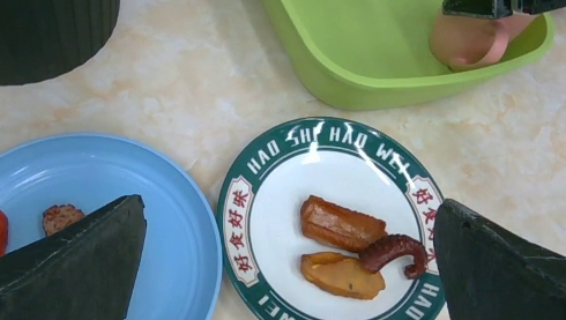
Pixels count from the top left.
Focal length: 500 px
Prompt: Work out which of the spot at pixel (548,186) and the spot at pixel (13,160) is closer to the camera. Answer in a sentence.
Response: The spot at pixel (13,160) is the nearer one.

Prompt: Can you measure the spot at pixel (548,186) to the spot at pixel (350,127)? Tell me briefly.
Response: Straight line: 21.8 centimeters.

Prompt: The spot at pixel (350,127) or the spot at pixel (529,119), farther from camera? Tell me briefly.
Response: The spot at pixel (529,119), by depth.

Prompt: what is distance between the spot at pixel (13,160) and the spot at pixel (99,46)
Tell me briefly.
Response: Somewhere around 13.3 centimeters.

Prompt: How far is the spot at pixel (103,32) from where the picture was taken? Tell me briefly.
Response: Somewhere near 43.5 centimeters.

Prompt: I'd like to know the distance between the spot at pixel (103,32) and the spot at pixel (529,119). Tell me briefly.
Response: Roughly 44.0 centimeters in a straight line.

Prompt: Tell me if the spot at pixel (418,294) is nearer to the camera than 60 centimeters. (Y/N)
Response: Y.

